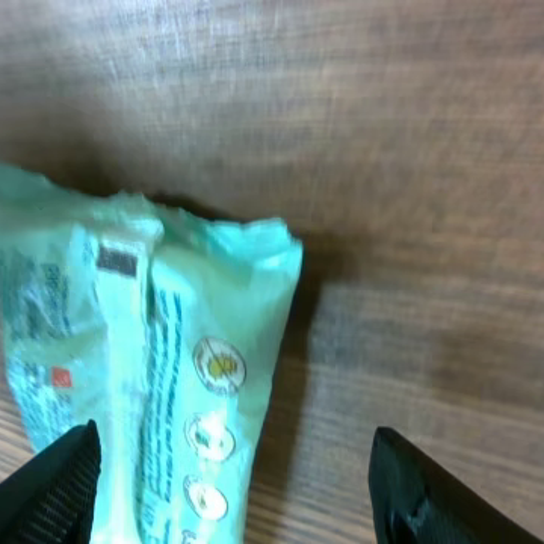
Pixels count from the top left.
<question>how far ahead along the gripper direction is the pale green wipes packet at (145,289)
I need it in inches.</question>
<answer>0.8 in</answer>
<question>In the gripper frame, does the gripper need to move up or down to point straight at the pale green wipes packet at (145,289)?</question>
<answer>Up</answer>
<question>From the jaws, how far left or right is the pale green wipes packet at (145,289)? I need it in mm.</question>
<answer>Left by 19 mm</answer>
